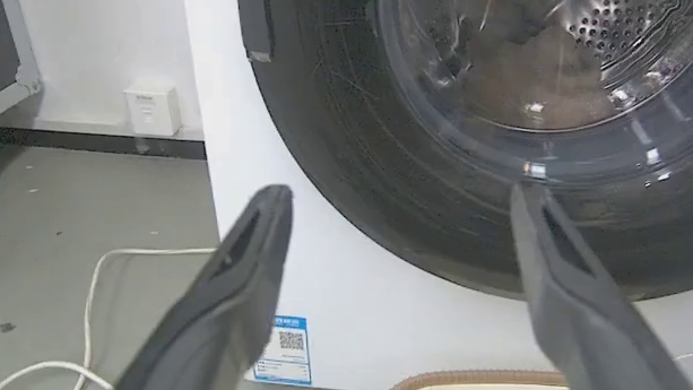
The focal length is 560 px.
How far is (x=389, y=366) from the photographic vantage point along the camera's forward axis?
620 millimetres

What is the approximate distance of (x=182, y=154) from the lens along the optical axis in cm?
122.3

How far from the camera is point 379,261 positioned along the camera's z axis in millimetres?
545

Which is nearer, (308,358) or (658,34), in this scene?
(658,34)

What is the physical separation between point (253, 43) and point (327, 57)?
55 mm

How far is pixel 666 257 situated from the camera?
0.43 meters

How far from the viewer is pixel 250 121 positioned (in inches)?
19.08

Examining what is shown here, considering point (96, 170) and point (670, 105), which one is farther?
point (96, 170)

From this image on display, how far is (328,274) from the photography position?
56.5cm

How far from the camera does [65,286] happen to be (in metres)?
0.90

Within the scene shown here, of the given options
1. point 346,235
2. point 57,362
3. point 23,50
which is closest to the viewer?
point 346,235

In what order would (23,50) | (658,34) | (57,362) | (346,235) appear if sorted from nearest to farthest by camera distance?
(658,34), (346,235), (57,362), (23,50)

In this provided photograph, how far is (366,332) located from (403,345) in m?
0.04

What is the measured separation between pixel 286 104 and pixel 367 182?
92 millimetres

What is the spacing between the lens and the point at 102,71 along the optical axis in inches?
45.82

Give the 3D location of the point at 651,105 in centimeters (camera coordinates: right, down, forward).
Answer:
(26.6, -7.7, 45.0)

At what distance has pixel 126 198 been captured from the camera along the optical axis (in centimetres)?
110.2

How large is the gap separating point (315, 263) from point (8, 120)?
1028mm

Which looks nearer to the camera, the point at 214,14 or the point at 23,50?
the point at 214,14

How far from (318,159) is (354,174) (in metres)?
0.03

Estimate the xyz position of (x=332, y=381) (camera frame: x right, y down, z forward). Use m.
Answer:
(-0.014, 0.215, 0.653)

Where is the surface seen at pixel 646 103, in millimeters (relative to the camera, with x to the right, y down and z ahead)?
(261, -79, 452)

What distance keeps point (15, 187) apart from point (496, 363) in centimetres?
101.9
